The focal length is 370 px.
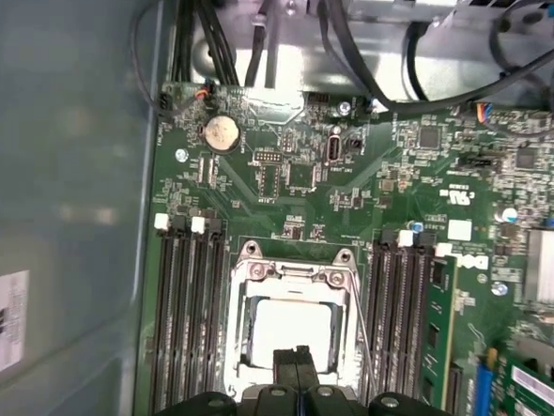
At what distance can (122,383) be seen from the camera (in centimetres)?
21.2

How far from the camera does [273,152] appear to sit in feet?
0.73

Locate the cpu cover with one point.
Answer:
(241, 315)

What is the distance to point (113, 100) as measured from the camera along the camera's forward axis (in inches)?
6.72

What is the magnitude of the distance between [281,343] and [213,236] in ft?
0.24

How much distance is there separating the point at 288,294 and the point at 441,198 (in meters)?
0.11

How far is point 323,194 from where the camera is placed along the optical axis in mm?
222

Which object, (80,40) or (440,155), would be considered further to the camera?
(440,155)

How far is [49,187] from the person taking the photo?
128 millimetres

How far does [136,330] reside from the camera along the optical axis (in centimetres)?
22.0

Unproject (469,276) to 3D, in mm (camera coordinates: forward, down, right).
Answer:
(220, 41, 114)

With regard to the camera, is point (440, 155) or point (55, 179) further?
point (440, 155)

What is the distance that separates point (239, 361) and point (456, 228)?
14.9 cm

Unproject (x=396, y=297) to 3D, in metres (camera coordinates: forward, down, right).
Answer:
(0.216, 0.052, 0.070)

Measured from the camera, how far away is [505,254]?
0.718 feet

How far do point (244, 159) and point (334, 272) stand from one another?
0.279ft

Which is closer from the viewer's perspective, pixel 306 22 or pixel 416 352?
pixel 416 352

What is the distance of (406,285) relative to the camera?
0.22 meters
